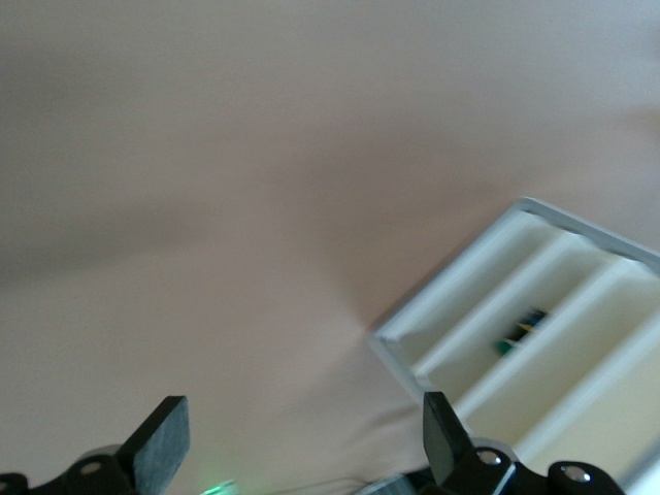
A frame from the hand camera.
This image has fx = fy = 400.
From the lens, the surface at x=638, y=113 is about 0.560 m away.
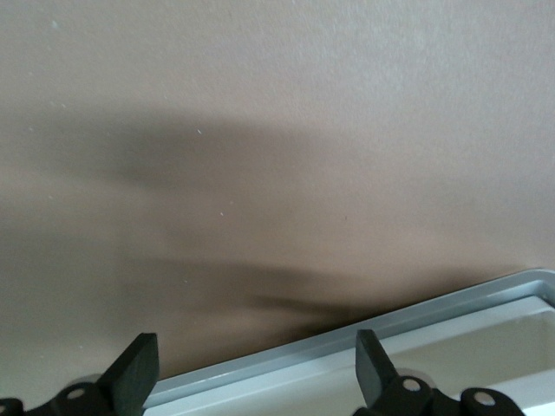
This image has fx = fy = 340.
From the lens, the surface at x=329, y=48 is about 0.157 m away.
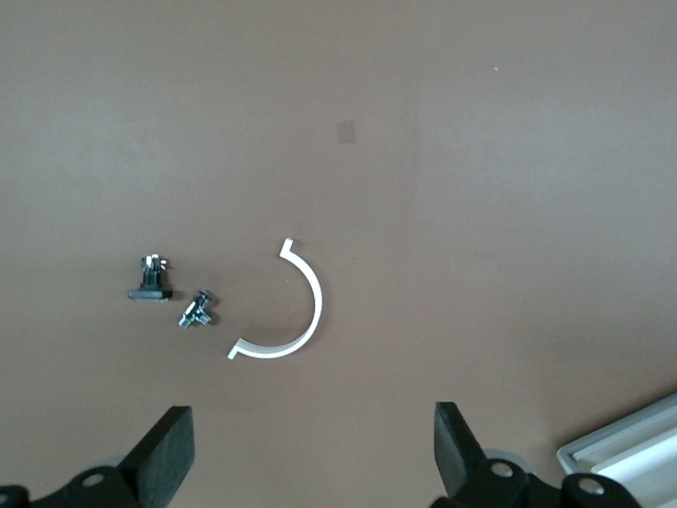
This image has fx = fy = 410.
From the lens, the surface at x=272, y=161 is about 0.567 m away.
